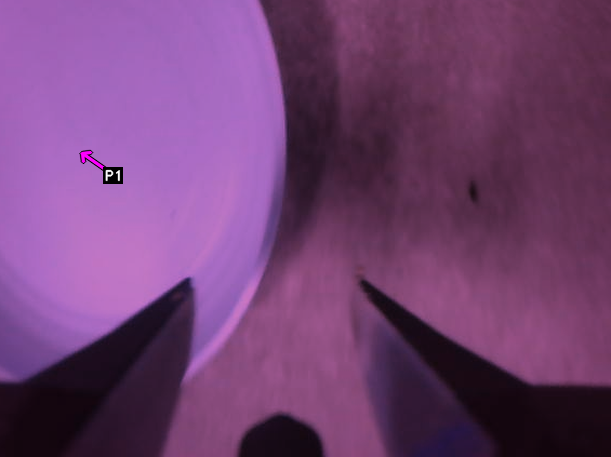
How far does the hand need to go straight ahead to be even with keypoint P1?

7.5 centimetres.

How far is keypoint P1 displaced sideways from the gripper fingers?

7.3 centimetres to the left.

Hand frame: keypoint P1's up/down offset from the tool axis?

2.0 centimetres up.

